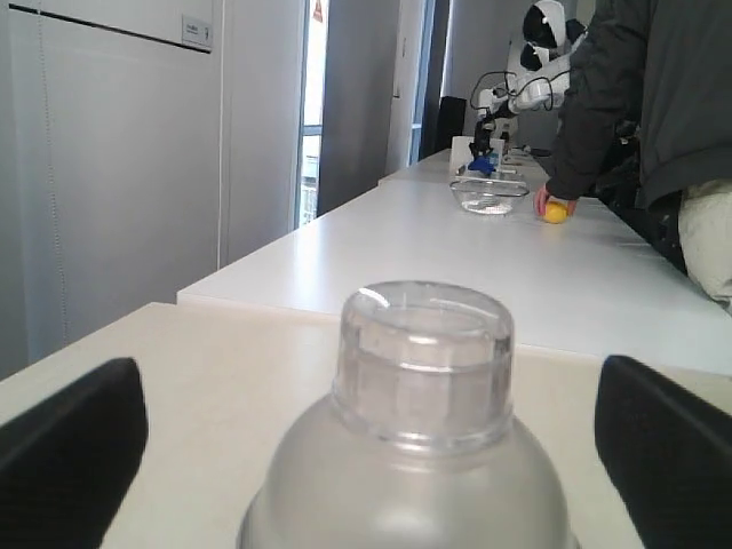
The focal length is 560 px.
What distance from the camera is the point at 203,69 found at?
1500mm

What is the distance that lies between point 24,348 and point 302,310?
24.80 inches

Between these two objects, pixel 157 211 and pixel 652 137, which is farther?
pixel 157 211

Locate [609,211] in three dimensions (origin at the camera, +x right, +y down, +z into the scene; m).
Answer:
(0.709, -0.110, 1.638)

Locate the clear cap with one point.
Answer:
(426, 356)

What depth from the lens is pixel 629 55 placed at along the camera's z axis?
108.6cm

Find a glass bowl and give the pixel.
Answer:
(486,198)

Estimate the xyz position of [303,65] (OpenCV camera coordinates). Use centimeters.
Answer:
(-22.6, -69.1, 212.8)

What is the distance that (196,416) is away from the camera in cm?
48.2

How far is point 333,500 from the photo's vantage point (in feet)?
0.397

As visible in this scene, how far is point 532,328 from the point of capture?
2.319 feet

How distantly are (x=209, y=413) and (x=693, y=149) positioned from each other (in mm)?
791

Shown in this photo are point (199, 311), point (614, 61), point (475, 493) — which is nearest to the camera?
point (475, 493)

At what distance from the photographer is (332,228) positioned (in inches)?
46.79

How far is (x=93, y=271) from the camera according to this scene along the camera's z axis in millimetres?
1191

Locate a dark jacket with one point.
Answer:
(652, 103)

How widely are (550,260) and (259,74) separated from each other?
3.853 feet

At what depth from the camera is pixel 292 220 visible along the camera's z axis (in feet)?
7.296

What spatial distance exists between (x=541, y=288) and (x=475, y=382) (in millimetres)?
792

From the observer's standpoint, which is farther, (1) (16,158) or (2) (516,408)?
(1) (16,158)
